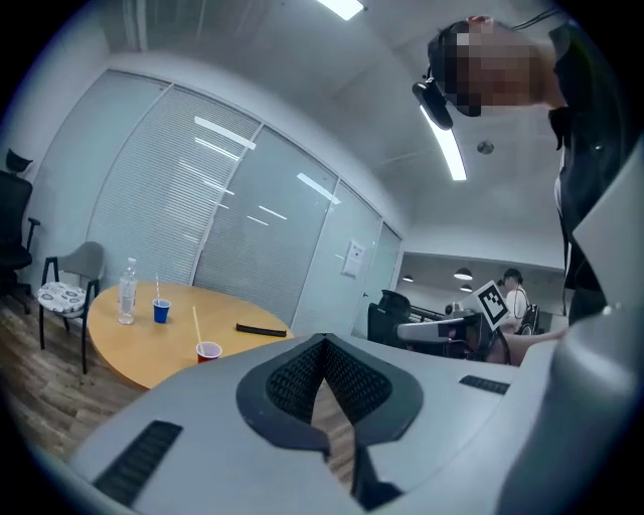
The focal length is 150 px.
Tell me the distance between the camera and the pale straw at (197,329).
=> 49.9 cm.
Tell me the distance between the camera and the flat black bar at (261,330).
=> 69.8 cm.
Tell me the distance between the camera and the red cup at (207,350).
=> 35.0 cm.
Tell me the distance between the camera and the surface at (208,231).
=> 108.9 cm.
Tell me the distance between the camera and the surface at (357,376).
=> 6.9 cm.
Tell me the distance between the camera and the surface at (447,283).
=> 488.0 cm.
